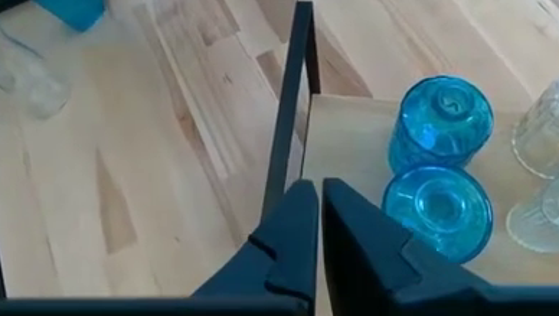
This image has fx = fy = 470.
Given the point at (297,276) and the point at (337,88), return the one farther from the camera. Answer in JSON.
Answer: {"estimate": "point at (337,88)"}
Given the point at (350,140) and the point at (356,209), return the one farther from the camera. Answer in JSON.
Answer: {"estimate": "point at (350,140)"}
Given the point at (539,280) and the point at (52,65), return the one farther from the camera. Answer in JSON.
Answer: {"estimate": "point at (52,65)"}
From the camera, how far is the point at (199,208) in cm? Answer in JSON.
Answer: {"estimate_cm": 45.8}
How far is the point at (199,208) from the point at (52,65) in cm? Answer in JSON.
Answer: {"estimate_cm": 25.5}
